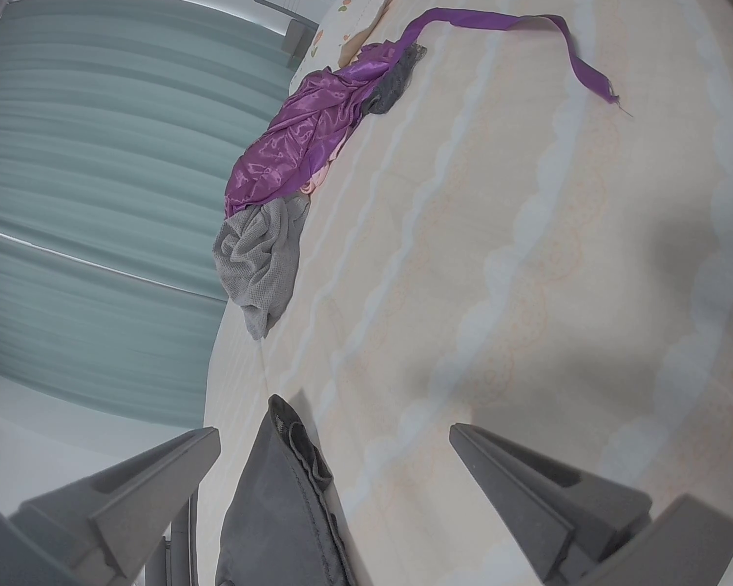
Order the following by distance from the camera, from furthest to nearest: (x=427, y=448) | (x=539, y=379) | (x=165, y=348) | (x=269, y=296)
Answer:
(x=165, y=348)
(x=269, y=296)
(x=427, y=448)
(x=539, y=379)

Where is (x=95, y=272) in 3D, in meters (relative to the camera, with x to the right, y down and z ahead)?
(-1.758, -0.163, 1.090)

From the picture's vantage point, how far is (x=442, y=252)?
14.0 cm

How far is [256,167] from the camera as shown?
369 mm

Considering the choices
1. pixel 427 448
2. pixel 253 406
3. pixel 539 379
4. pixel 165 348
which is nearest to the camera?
pixel 539 379

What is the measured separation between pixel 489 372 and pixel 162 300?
6.396 ft

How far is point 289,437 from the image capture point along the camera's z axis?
0.599 feet

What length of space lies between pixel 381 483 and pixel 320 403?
0.294ft

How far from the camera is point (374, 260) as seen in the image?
0.19 meters

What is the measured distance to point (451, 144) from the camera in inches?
6.11

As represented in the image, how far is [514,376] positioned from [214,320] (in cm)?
195.4

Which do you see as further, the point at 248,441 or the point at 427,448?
the point at 248,441

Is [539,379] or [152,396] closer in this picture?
[539,379]

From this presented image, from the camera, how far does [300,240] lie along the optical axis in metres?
0.37

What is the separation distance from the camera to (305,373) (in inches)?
9.09

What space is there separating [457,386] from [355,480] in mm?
92

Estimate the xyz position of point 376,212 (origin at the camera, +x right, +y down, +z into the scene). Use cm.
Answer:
(1.0, -6.8, 21.0)

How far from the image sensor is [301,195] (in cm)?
38.9

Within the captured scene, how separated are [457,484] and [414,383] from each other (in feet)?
0.17

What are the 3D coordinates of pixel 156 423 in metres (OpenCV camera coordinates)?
(-2.076, 1.313, 1.815)

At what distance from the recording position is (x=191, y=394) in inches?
73.08

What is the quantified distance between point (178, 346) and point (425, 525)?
214.0 centimetres

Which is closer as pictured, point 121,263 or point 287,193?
point 287,193
